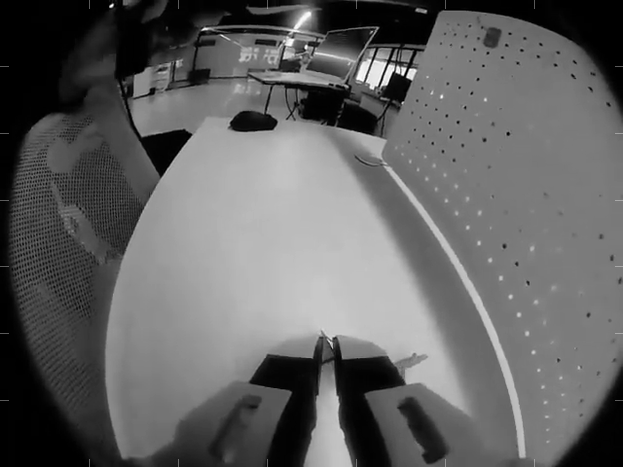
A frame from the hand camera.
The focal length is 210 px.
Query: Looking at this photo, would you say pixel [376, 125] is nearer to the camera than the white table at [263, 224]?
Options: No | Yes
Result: No
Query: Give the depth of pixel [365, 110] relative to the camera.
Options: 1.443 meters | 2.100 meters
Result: 2.100 meters
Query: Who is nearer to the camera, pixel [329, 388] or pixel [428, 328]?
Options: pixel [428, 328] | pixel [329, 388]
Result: pixel [329, 388]
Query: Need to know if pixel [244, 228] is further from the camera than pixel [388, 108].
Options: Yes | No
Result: No
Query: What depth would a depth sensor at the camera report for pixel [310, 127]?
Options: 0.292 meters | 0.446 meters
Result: 0.446 meters
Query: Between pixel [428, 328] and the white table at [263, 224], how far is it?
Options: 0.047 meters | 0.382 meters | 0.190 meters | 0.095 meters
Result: 0.190 meters
